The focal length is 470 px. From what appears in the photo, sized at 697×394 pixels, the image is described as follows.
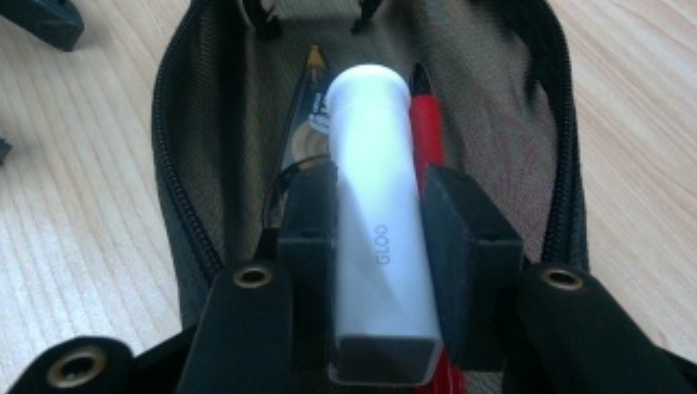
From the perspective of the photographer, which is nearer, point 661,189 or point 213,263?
point 213,263

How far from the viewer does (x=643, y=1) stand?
0.755 ft

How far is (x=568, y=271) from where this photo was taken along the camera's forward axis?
0.245ft

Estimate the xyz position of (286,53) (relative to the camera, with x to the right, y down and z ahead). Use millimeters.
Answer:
(-26, -62, 199)

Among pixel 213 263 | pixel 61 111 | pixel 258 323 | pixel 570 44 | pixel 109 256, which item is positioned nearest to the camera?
pixel 258 323

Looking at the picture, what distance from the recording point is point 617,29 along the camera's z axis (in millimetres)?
220

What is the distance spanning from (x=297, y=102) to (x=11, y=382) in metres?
0.128

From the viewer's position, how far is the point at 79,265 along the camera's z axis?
155mm

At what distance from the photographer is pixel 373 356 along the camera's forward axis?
87mm

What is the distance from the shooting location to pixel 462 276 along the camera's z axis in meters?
0.078

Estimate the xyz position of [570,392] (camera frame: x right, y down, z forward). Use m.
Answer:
(0.025, 0.022, 0.055)

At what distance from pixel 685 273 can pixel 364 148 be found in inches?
5.10

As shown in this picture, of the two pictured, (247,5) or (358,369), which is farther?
(247,5)

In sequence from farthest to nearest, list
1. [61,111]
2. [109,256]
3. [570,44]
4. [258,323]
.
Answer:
[570,44], [61,111], [109,256], [258,323]

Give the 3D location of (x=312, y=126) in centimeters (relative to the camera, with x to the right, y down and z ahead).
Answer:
(-1.3, -2.5, 17.0)

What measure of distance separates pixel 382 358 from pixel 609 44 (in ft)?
0.650

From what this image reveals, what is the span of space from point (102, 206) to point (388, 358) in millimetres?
125

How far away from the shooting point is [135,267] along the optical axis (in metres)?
0.156

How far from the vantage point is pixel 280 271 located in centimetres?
7.4

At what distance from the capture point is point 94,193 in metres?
0.167

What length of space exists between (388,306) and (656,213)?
0.142 meters

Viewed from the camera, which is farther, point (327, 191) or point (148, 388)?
point (327, 191)

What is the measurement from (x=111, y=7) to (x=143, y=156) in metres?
0.084
